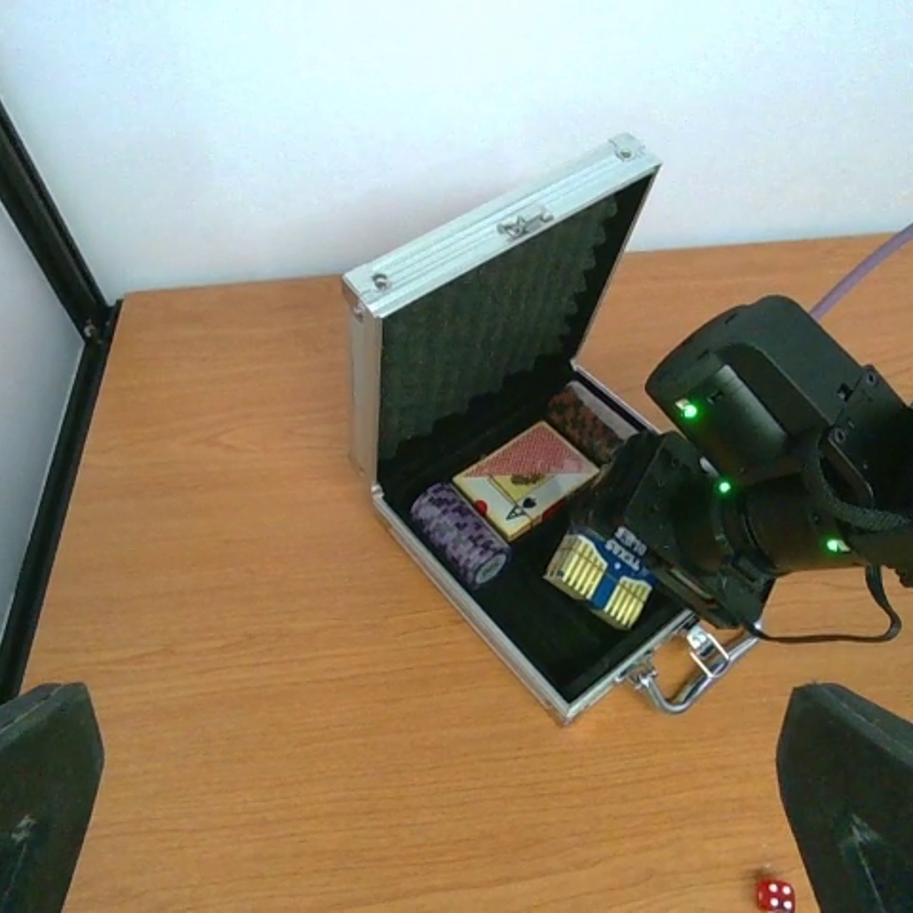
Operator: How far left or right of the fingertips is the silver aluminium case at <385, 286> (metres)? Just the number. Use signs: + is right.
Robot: -0.027
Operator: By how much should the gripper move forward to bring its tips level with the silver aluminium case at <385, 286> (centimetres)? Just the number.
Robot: 30.2
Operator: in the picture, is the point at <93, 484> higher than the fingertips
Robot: yes
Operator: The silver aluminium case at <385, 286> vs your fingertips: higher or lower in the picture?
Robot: higher
